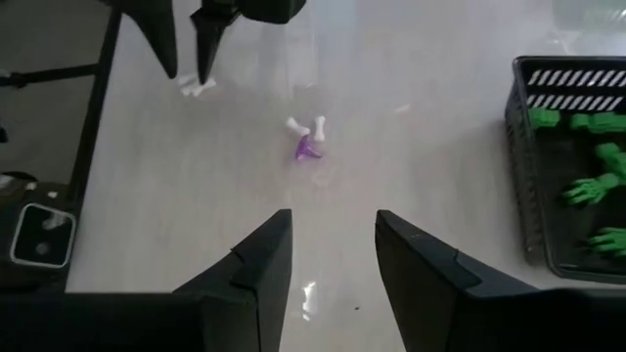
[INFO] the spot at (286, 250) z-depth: 8.5 centimetres
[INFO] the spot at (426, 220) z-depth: 24.0 centimetres
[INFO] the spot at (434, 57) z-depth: 30.2 centimetres
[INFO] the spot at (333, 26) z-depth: 33.1 centimetres
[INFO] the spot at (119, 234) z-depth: 26.1 centimetres
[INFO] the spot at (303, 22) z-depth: 33.9 centimetres
